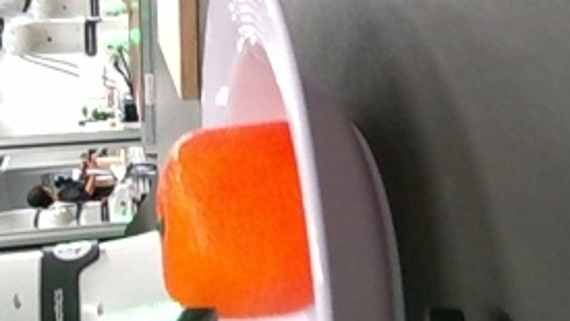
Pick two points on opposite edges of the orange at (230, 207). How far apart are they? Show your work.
True span ≈ 5.7 cm
Edge pixels: (223, 128), (242, 319)
Apparent span = √((242 − 223)² + (319 − 128)²) = 192 px
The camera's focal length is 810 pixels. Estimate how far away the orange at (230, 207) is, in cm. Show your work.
Distance = focal length × true span ÷ apparent span = 810 × 5.7 ÷ 192 = 24.0 cm
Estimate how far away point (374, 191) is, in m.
0.22
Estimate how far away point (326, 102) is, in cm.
22.6
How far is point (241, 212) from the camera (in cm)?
22.6
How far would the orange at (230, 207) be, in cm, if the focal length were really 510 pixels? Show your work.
Distance = focal length × true span ÷ apparent span = 510 × 5.7 ÷ 192 = 15.1 cm
